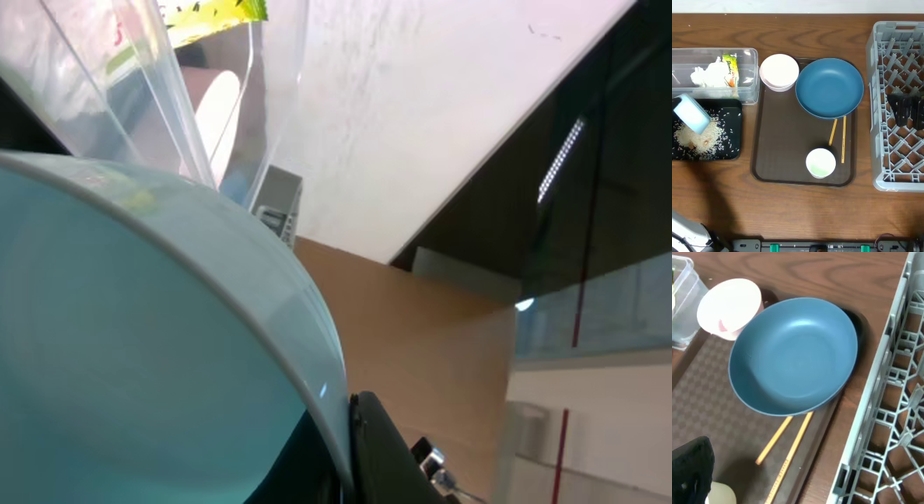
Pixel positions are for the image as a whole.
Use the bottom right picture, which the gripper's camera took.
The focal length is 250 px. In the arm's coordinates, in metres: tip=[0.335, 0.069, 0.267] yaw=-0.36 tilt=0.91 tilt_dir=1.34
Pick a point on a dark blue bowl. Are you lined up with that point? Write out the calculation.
Dark blue bowl: pixel (793, 354)
Going straight down, the gripper lands at: (866, 483)
Offset right in the image ≈ -0.113 m
Offset up in the image ≈ 0.199 m
Image right, in the arm's axes = (cos(yaw), sin(yaw)) = (cos(-0.36), sin(-0.36)) = (0.936, -0.352)
Image up, in the arm's axes = (-sin(yaw), cos(yaw)) = (0.352, 0.936)
Move = offset right · image right + offset up · image up = -0.113 · (0.936, -0.352) + 0.199 · (0.352, 0.936) = (-0.036, 0.226) m
Target = tip + move = (0.335, 0.069) + (-0.036, 0.226) = (0.299, 0.295) m
Length of the move = √((-0.036)² + 0.226²) = 0.229 m
Lined up (within 0.02 m)? 0.229 ≥ 0.02, so no
